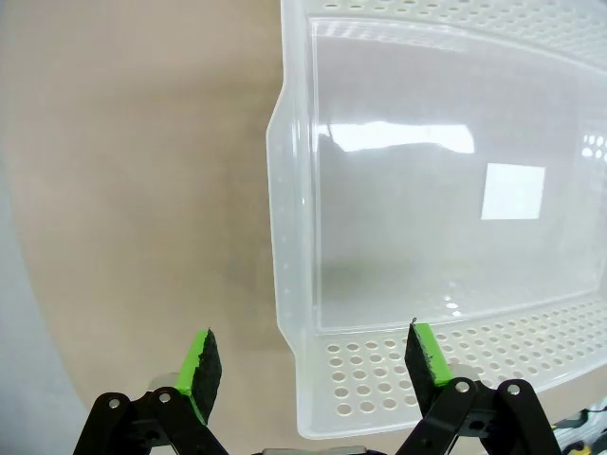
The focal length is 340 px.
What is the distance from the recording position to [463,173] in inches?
7.29

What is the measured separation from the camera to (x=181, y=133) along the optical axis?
6.69 inches

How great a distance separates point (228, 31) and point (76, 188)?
0.13 meters

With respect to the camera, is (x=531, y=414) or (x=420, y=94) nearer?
(x=531, y=414)

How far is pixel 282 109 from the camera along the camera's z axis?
100 mm

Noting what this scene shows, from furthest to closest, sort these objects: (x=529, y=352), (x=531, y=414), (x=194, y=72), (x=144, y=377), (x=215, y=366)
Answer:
(x=144, y=377)
(x=529, y=352)
(x=194, y=72)
(x=215, y=366)
(x=531, y=414)

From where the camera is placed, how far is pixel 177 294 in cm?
20.1

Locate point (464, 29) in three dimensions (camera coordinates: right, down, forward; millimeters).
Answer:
(90, -114, 155)

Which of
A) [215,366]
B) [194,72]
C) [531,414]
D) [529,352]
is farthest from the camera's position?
[529,352]

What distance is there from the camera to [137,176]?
176 mm

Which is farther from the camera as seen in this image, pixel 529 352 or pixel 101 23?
pixel 529 352

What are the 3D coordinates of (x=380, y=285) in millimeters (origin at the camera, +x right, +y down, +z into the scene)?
(48, 33, 206)

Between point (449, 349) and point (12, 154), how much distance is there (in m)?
0.31

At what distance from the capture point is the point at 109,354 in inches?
8.43

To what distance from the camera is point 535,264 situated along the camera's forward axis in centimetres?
21.0

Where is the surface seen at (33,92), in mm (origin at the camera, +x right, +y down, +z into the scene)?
(-167, -87, 153)

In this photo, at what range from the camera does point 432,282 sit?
20.8 cm

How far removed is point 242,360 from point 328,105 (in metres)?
0.17

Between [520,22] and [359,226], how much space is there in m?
0.15

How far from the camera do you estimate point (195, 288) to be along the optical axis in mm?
200

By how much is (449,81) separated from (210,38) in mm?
131

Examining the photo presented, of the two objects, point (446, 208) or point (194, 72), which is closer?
point (194, 72)

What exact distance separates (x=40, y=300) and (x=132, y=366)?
0.09m
